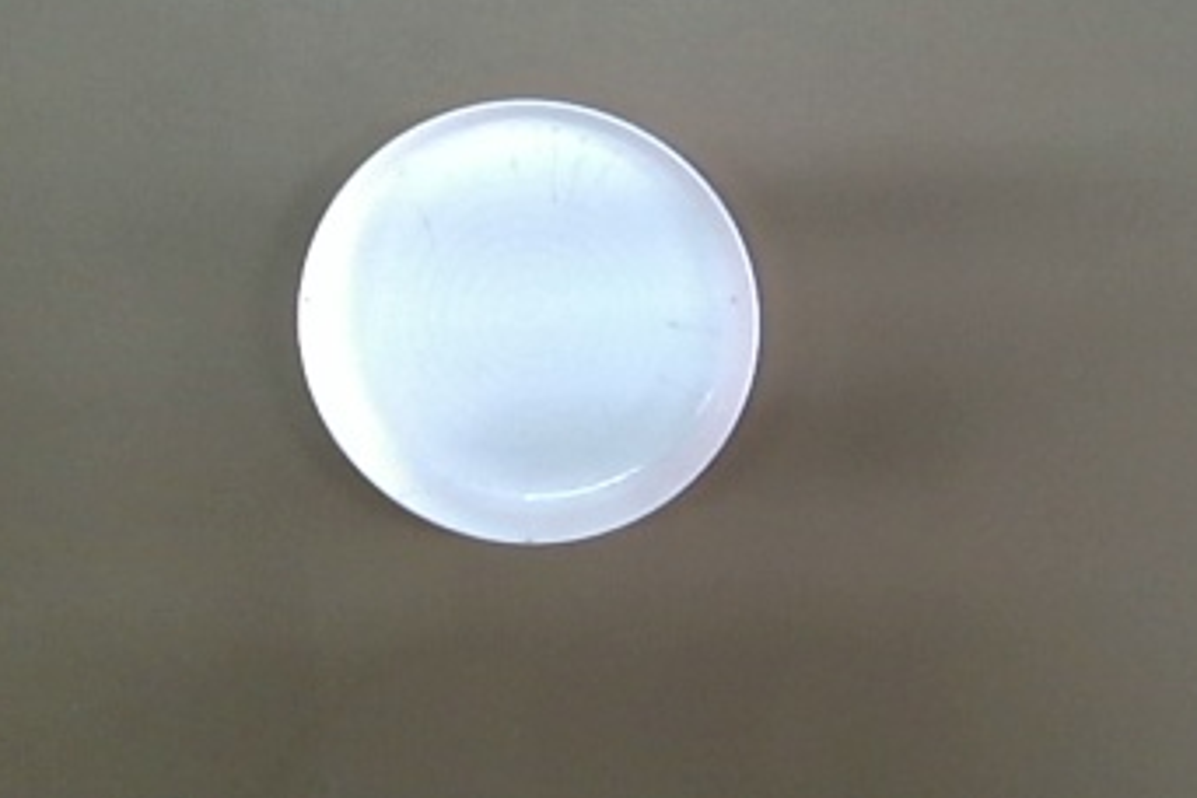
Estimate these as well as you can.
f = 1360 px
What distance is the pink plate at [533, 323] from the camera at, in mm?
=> Its depth is about 565 mm.
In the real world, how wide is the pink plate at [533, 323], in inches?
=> Maybe 7.4 in.
